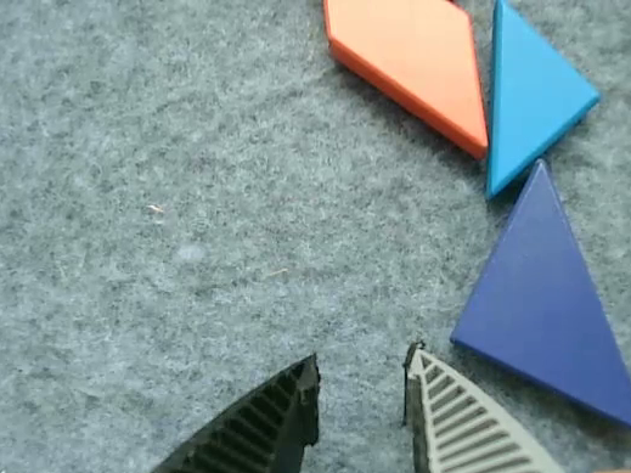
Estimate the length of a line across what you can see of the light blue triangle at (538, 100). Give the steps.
Physical size ~ 2.4 cm
Edge pixels: (491, 98), (596, 103)
Apparent size = sqrt((596 - 491)**2 + (103 - 98)**2) = 105 px
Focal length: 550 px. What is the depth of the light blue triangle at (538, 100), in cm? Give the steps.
Distance = focal length * physical size / apparent size = 550 * 2.4 / 105 = 12.6 cm
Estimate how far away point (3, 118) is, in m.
0.16
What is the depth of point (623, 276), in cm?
13.3
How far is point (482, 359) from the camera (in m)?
0.14
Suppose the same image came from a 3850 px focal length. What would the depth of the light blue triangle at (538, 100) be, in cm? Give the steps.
Distance = focal length * physical size / apparent size = 3850 * 2.4 / 105 = 88.0 cm
